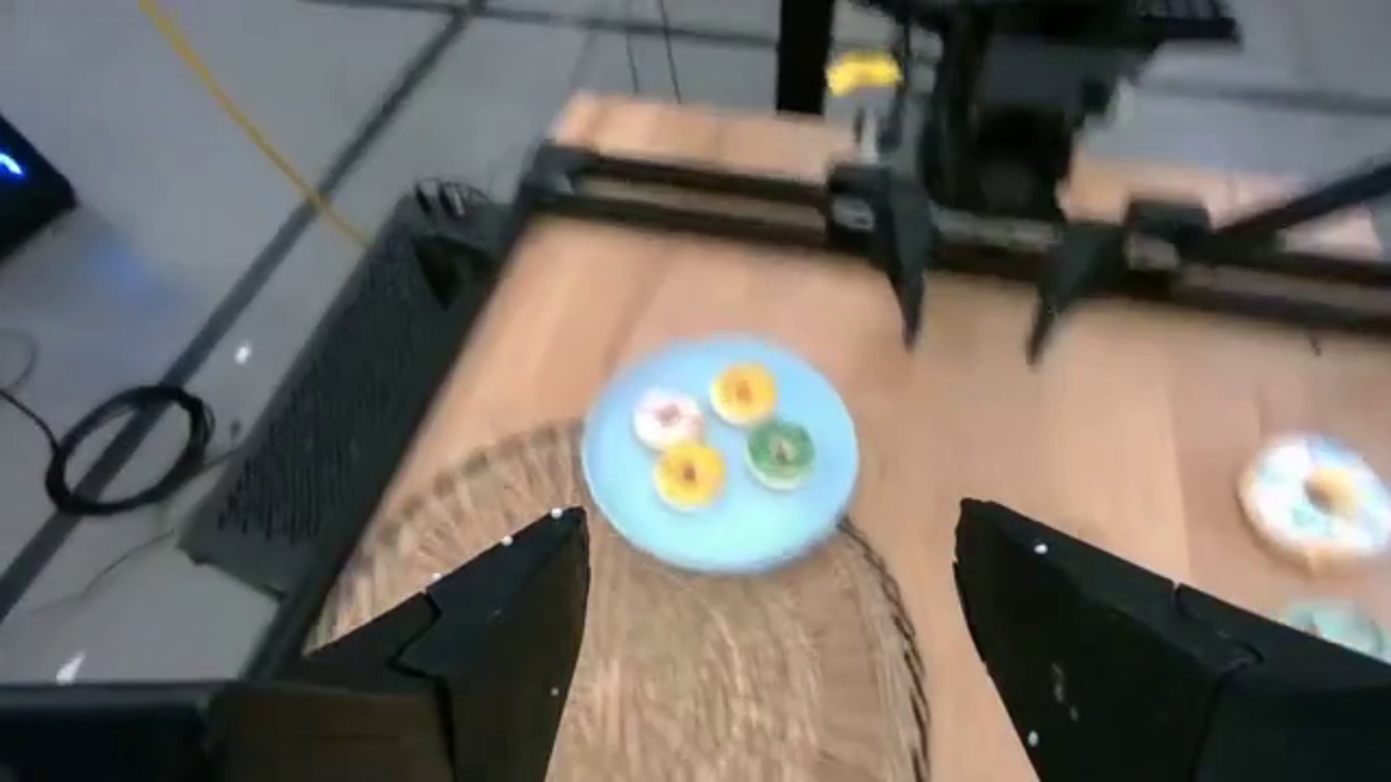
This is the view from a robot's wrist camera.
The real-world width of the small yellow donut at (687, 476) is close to 45 mm.
